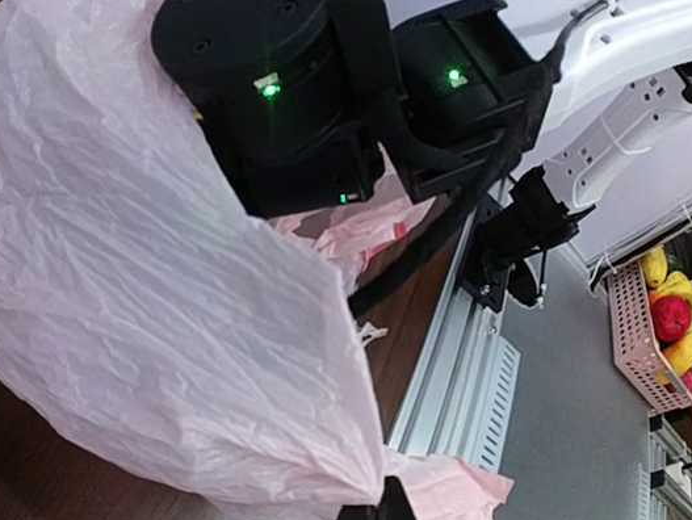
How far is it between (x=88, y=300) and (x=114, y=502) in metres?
0.200

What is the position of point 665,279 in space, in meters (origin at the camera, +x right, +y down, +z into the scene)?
(0.571, 0.033, 0.649)

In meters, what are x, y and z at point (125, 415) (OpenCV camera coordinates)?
(-0.043, 0.030, 0.076)

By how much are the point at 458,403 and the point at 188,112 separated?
361mm

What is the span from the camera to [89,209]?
9.0 cm

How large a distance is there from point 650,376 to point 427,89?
0.669 m

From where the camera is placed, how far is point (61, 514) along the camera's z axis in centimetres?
18.7

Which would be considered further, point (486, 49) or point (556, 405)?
point (556, 405)

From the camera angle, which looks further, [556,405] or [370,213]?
[556,405]

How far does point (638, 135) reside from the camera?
0.313m

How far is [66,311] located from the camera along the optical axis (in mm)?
81

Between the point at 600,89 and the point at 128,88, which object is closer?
the point at 128,88

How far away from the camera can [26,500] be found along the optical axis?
179 millimetres

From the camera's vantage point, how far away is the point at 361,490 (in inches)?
3.12

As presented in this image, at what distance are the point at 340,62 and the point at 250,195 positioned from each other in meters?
0.075

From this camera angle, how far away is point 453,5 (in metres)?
0.181

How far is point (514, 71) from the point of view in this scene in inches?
6.57
